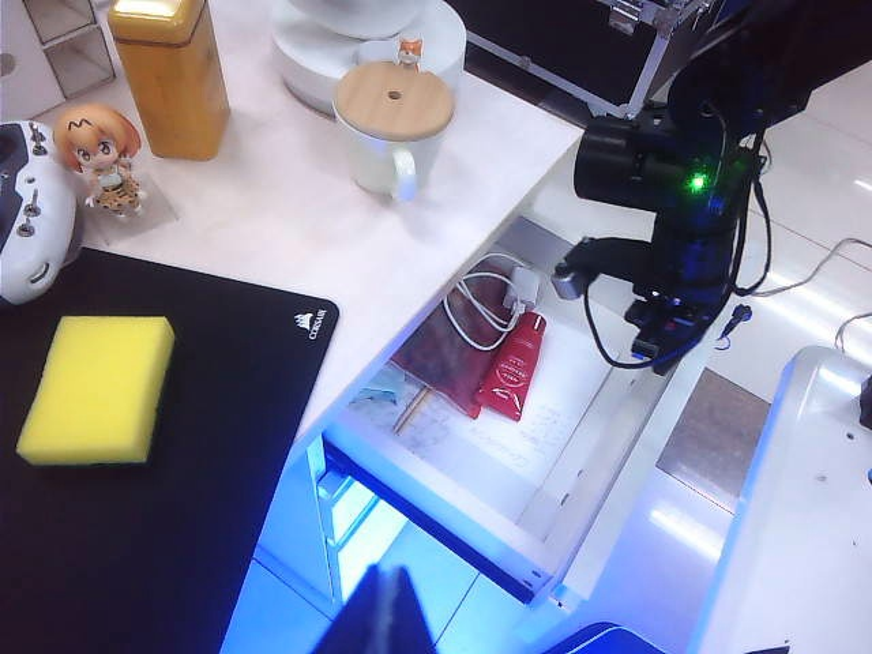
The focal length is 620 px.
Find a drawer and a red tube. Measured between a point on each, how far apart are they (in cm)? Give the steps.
Drawer: pixel (545, 450), depth ≈ 63.1 cm
Red tube: pixel (511, 368), depth ≈ 66.0 cm
Offset in the image plane ≈ 8.7 cm
Depth offset = 66.0 - 63.1 = 2.9 cm
Distance = √(offset in the image plane² + depth offset²) = √(8.7² + 2.9²) = 9.2 cm
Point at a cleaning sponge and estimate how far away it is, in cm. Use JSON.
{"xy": [96, 388], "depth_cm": 39.6}
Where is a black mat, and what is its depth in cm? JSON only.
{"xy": [206, 450], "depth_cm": 41.5}
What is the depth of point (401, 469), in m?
0.54
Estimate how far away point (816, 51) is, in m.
0.33
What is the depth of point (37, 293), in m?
0.44
